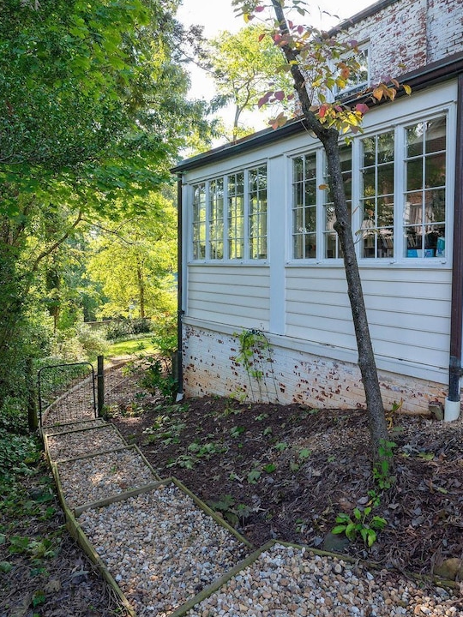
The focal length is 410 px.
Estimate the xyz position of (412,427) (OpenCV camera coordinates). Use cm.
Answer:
(177, 116, 399)

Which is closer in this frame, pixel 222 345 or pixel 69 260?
pixel 222 345

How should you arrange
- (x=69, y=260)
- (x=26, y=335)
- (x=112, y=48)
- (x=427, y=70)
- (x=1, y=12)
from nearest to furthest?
(x=427, y=70)
(x=1, y=12)
(x=112, y=48)
(x=26, y=335)
(x=69, y=260)

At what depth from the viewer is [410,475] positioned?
3203 millimetres

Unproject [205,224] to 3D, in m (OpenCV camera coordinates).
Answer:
(-0.51, -1.66, 7.97)

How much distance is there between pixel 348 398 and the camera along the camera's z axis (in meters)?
5.10

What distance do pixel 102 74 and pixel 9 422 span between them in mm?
5915

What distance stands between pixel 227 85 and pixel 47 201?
12041 mm

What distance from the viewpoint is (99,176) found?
5.13 m

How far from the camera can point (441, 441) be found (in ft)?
11.7

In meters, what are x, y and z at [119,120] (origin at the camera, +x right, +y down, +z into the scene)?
(-1.30, -2.20, 4.72)

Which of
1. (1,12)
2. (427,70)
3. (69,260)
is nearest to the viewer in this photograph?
(427,70)

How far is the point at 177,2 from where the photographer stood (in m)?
9.75

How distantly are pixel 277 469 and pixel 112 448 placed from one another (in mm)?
2764

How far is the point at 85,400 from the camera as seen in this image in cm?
981

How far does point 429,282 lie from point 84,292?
59.9 feet

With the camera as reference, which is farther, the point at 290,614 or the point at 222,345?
the point at 222,345

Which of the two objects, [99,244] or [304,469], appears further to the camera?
[99,244]

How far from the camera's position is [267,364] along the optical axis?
6440mm

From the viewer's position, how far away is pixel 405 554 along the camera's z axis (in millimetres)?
2630

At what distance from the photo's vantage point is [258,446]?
506cm

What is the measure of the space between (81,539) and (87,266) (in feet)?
52.3

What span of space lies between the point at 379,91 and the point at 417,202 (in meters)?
1.50
